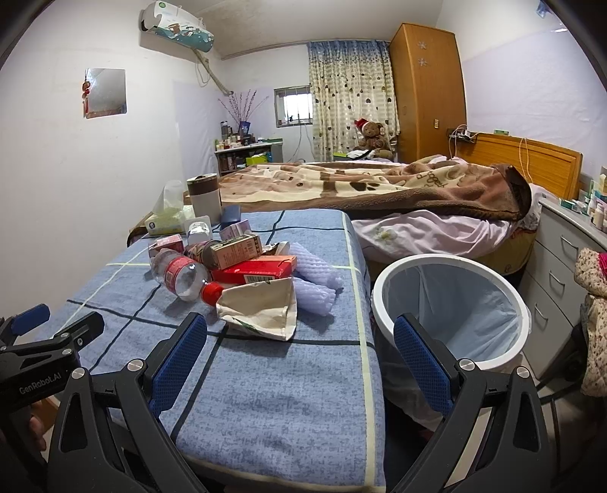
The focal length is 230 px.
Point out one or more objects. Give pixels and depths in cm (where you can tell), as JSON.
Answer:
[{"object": "red carton", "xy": [258, 267], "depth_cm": 30.3}, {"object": "white trash bin", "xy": [451, 303], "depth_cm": 35.0}, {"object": "red label", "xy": [172, 272], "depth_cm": 29.4}, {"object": "crumpled paper bag", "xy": [261, 307], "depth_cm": 27.0}, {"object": "brown blanket", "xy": [379, 189]}]

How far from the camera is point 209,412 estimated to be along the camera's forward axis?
16.3 centimetres

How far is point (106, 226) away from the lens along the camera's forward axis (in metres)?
1.157

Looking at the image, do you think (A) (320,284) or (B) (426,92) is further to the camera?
(B) (426,92)

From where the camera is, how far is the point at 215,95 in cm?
228.5

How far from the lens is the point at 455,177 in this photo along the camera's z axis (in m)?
0.881

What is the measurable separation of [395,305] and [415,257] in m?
0.088

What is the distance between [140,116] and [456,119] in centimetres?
273.1

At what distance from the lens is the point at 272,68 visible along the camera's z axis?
2286 millimetres

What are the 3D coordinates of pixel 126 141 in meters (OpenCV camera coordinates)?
(-1.238, -0.796, 1.207)

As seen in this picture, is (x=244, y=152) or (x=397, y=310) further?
(x=244, y=152)

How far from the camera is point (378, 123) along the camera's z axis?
232.7 centimetres

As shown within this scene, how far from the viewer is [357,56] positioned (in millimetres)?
2004

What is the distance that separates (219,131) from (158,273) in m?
2.768

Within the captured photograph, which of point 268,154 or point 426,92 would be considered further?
point 268,154

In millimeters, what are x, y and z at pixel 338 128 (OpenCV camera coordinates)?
(485, -1475, 2499)

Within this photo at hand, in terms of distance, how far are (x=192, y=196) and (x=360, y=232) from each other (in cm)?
48.7

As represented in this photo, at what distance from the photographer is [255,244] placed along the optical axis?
1.110ft
